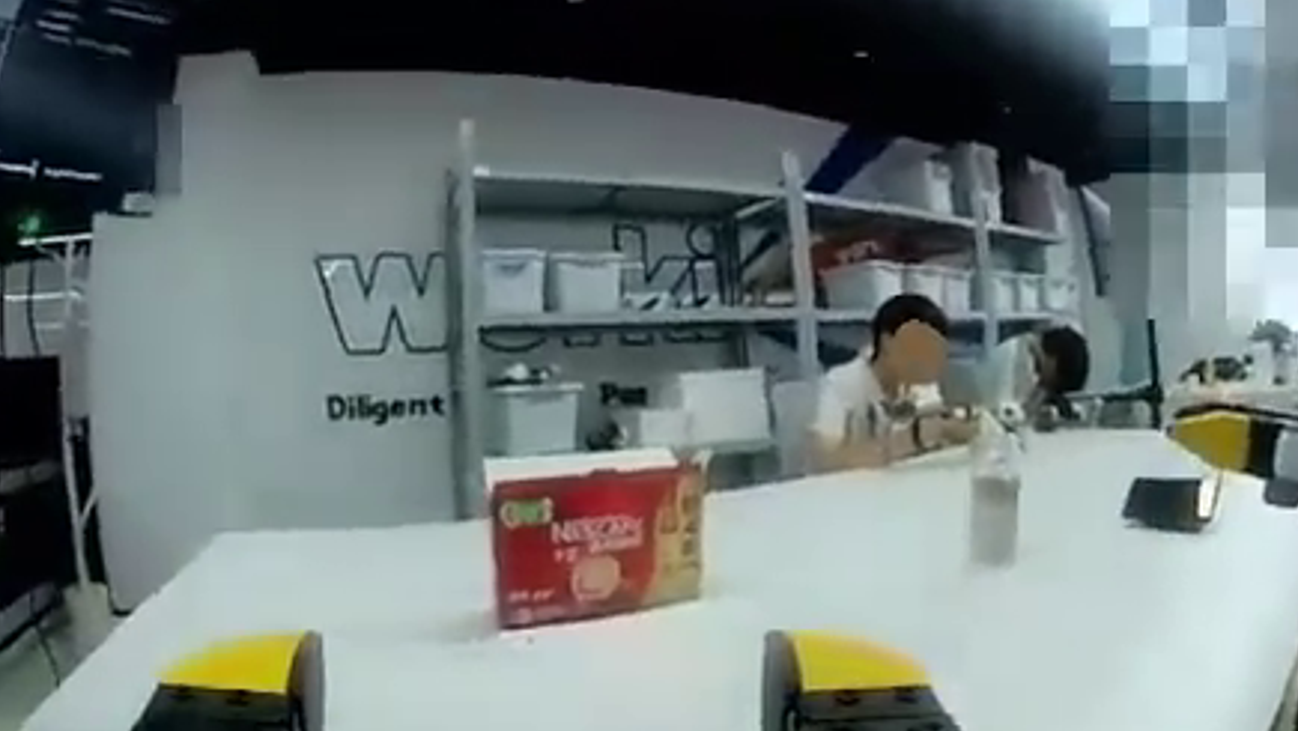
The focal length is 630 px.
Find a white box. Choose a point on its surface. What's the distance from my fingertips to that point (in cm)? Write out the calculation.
Where the fingertips would meet: at (550, 591), depth ≈ 12.4 cm
White box: at (580, 281), depth ≈ 245.1 cm
Forward = object depth − fingertip depth = 245.1 − 12.4 = 232.7 cm
Right of the fingertips ≈ 7.2 cm
Down from the fingertips ≈ -31.3 cm
Distance = √(forward² + right² + down²) = √(232.7² + 7.2² + (-31.3)²) = 234.9 cm
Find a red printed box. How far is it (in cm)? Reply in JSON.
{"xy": [595, 544], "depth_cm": 65.7}
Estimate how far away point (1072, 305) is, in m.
3.468
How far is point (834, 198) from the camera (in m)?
2.791
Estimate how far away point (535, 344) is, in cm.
291.6
